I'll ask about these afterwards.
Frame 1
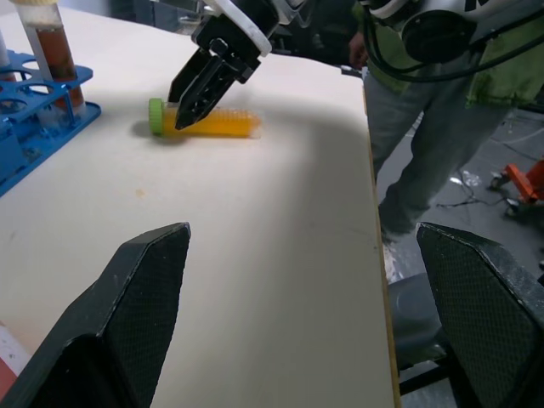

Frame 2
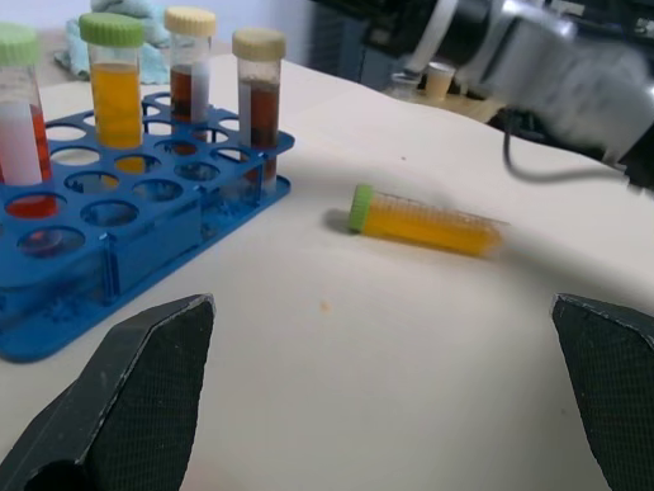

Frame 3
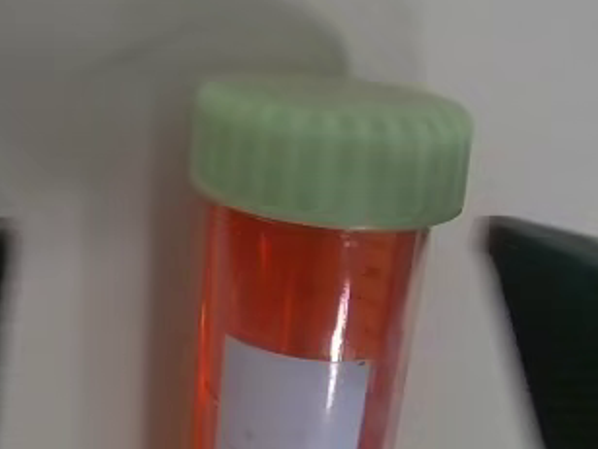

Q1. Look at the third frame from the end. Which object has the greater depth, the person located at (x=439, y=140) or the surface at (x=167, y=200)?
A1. The person located at (x=439, y=140).

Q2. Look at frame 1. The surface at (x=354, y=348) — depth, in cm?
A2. 19.1 cm.

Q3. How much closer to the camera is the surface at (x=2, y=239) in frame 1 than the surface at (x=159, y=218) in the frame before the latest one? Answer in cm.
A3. 5.6 cm.

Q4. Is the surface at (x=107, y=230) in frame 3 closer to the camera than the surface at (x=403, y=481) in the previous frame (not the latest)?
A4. Yes.

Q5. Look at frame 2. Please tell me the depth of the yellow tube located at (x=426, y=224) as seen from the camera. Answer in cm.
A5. 35.8 cm.

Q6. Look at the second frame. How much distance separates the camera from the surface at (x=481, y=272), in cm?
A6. 34.8 cm.

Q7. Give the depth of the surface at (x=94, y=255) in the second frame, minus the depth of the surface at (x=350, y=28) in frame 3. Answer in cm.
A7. 13.3 cm.

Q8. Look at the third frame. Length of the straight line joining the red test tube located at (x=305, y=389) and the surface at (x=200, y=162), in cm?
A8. 3.1 cm.

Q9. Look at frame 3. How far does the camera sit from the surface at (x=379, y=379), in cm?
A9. 10.2 cm.

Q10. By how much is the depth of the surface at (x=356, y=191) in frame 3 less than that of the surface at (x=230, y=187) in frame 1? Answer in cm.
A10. 19.9 cm.

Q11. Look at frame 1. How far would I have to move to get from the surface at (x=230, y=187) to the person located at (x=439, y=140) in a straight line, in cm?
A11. 73.6 cm.

